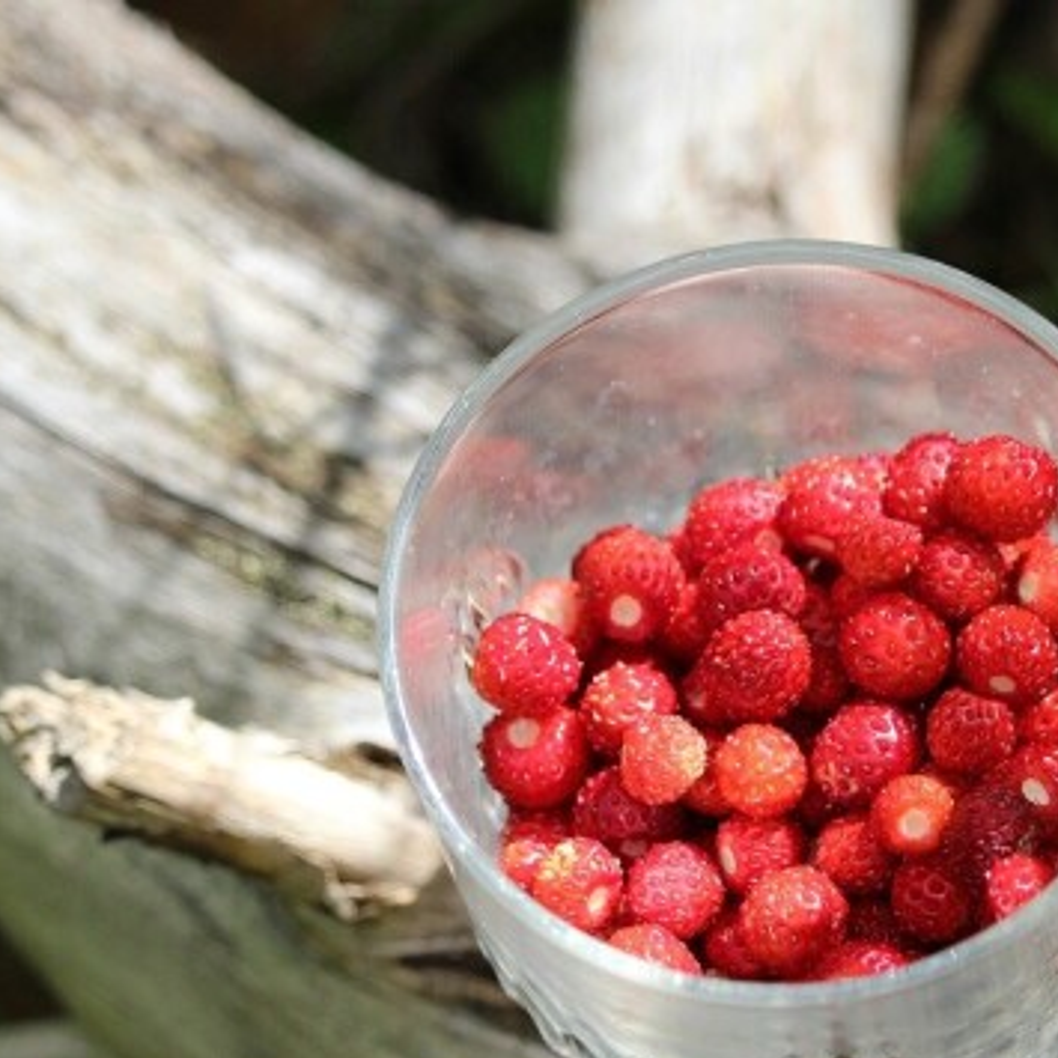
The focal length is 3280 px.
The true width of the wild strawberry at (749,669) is 0.012 metres.
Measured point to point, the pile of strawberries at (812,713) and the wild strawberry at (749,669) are 0.013 metres apart.
